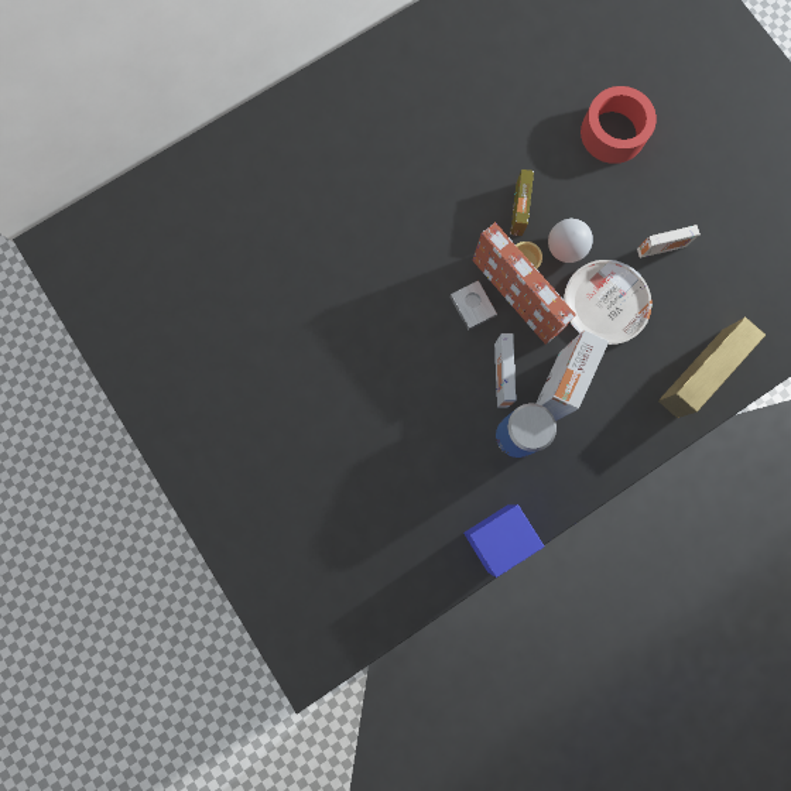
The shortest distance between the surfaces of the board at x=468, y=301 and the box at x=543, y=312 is 0.7 inches.
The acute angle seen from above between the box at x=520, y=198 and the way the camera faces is 6°.
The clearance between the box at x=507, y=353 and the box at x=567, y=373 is 1.4 inches.
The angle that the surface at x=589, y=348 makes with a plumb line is 90°.
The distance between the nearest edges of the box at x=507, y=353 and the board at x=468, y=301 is 1.5 inches.
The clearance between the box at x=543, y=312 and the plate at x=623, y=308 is 0.9 inches.
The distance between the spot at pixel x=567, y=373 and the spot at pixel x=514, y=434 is 4.2 inches.
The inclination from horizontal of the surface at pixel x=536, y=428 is 0°.
